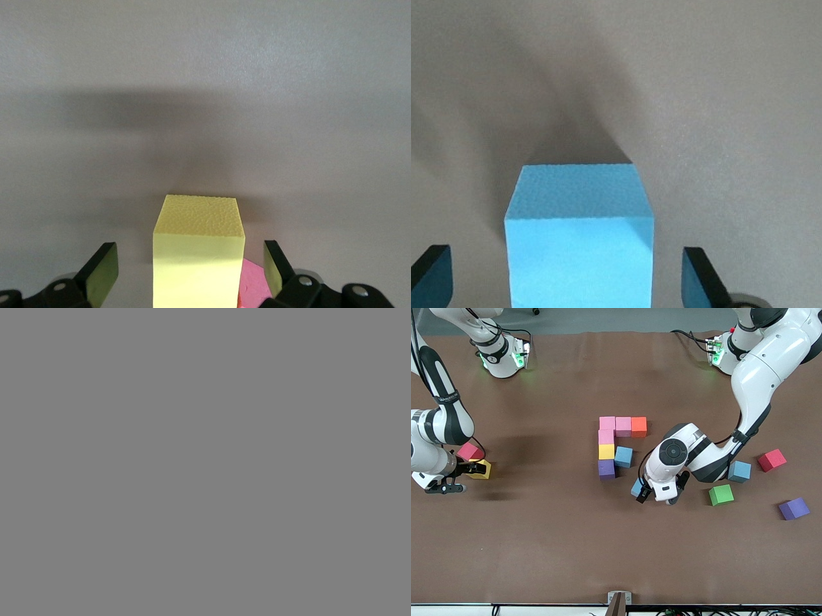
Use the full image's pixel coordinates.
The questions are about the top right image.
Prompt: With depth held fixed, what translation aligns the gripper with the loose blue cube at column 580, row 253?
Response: 0.6 centimetres to the right and 0.9 centimetres up

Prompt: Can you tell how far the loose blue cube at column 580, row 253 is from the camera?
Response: 15.8 centimetres

